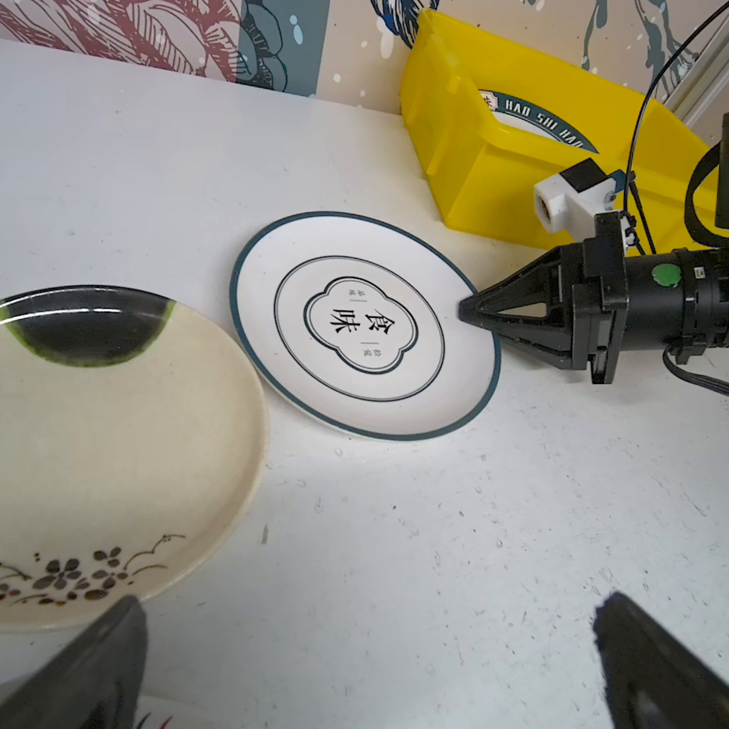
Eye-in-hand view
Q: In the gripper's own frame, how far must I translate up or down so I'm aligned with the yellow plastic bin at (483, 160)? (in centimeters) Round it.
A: 5 centimeters up
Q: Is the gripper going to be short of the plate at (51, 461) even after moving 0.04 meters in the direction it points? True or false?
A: true
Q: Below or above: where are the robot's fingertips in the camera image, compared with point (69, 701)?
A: above
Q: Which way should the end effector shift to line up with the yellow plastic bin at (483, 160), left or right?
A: right
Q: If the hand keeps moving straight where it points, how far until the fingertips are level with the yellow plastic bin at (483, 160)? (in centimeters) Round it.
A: approximately 34 centimeters
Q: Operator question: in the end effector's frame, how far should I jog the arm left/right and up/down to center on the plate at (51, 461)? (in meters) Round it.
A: 0.14 meters left, 0.04 meters down
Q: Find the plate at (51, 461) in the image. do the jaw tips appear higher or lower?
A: lower
